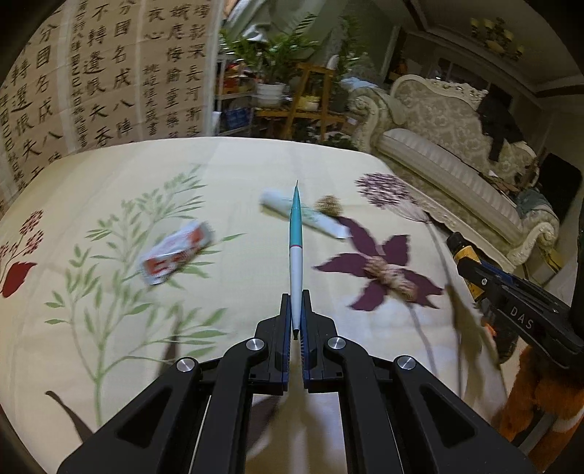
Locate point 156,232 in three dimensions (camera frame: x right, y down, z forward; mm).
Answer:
(-134, -12, 187)

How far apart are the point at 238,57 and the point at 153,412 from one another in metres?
1.154

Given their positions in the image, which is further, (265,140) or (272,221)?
(265,140)

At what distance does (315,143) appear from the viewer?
1289 millimetres

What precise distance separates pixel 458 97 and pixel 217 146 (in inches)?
88.35

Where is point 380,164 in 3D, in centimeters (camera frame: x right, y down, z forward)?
(16.2, -15.3, 38.3)

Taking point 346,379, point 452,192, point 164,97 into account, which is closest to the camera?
point 346,379

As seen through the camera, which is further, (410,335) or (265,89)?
(265,89)

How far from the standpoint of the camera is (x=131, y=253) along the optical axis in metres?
0.165

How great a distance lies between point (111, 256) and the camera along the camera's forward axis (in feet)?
0.512

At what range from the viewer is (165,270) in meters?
0.157

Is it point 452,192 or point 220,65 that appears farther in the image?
point 452,192

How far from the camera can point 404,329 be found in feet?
0.532

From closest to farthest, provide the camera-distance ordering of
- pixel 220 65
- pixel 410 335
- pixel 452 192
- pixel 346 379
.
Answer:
pixel 346 379, pixel 410 335, pixel 220 65, pixel 452 192

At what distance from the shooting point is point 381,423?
0.041 m

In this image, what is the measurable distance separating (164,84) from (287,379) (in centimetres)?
98.3

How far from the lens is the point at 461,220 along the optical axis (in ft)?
4.108

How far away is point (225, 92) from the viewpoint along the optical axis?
1.001m

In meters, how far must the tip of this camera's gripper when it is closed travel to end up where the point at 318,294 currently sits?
0.048

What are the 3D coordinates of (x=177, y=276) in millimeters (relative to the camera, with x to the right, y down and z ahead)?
(-94, 25, 161)

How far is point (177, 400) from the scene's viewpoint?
47 mm

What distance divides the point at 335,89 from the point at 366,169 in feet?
3.299

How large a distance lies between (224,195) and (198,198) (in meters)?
0.030

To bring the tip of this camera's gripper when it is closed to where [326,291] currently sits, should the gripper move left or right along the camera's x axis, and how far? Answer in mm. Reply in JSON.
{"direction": "right", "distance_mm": 26}

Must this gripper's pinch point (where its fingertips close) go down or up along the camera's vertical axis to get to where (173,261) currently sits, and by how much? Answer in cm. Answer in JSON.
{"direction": "up", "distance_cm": 2.1}

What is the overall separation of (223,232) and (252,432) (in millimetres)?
168

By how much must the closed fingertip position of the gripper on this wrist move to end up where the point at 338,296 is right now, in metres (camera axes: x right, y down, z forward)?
(0.035, 0.007, 0.045)
